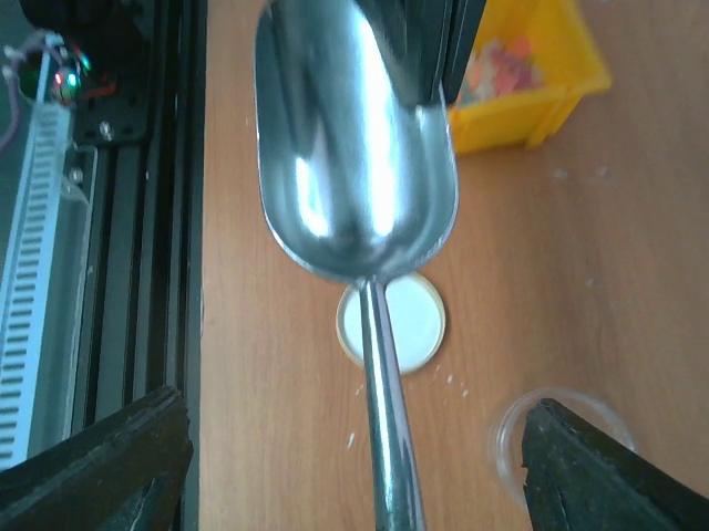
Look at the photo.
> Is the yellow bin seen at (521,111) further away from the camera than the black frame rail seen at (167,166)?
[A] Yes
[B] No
B
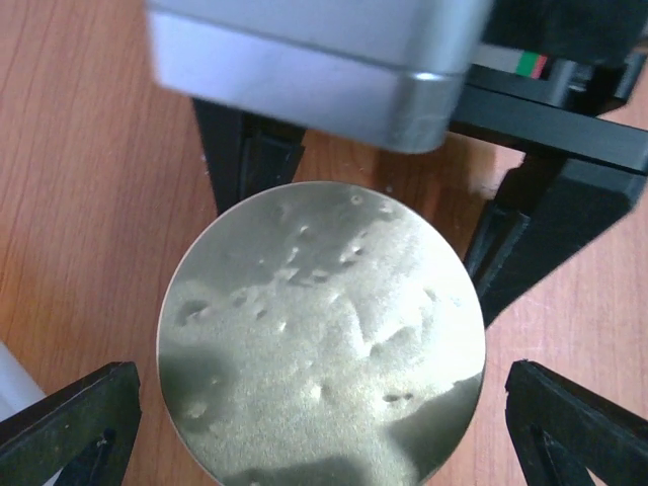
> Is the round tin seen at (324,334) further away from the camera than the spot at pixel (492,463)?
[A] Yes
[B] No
B
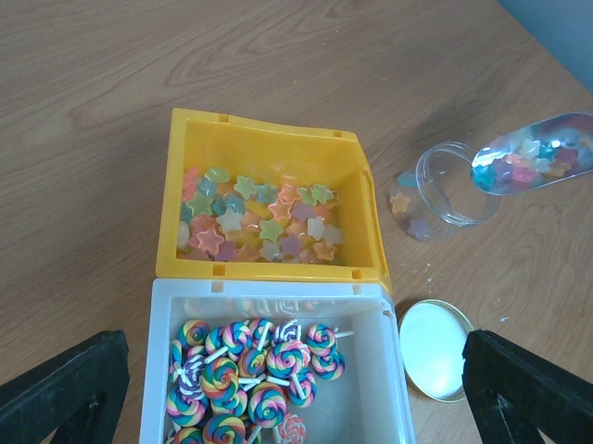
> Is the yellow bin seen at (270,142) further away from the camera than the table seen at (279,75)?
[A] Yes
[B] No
B
